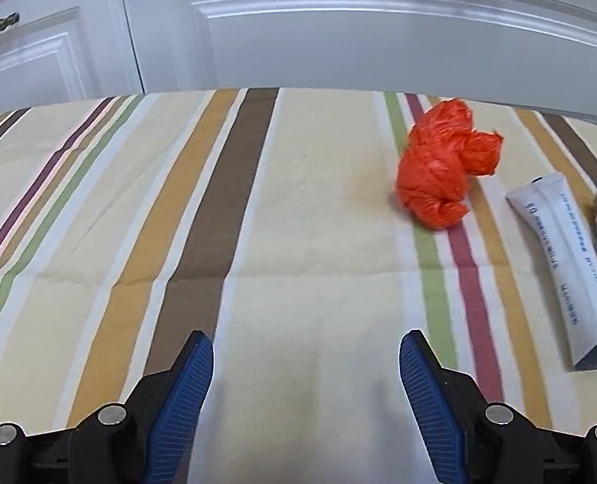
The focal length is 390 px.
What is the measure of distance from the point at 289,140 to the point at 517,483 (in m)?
0.261

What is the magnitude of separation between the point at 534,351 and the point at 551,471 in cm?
11.0

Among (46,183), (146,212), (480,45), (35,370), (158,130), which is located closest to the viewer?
(35,370)

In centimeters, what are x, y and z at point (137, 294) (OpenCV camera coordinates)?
(-8.3, 2.7, 18.8)

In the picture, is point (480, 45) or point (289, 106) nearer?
point (289, 106)

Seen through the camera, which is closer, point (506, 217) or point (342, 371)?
point (342, 371)

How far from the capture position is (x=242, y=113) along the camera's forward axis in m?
0.315

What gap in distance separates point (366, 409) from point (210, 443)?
64mm

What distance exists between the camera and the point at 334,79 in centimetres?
44.2

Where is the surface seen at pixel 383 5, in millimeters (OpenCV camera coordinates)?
(94, -267, 374)

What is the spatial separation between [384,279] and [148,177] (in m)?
0.175

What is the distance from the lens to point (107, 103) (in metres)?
0.356

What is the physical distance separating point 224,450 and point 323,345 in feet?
0.205

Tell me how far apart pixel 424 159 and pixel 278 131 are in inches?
5.21

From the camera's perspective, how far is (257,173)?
0.253m

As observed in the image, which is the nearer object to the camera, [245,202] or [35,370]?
[35,370]

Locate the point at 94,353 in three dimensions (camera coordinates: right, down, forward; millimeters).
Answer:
(-98, 53, 164)

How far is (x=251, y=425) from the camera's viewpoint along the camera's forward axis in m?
0.142

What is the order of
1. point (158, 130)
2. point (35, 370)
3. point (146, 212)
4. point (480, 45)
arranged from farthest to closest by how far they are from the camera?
point (480, 45)
point (158, 130)
point (146, 212)
point (35, 370)

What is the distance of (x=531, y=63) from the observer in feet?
1.353

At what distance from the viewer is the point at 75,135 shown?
1.029ft

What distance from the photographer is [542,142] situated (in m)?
0.278

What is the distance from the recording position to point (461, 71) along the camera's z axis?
1.406 ft
